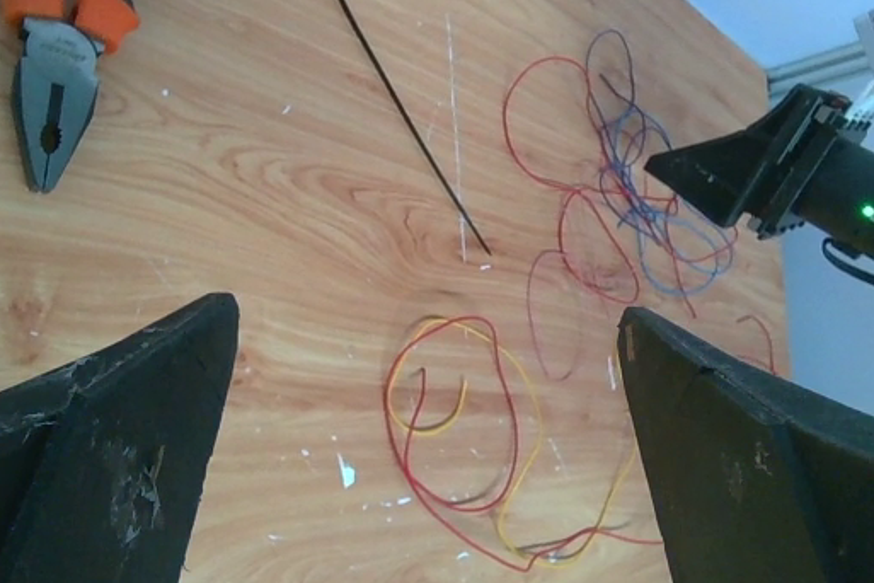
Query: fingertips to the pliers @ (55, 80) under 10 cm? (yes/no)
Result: no
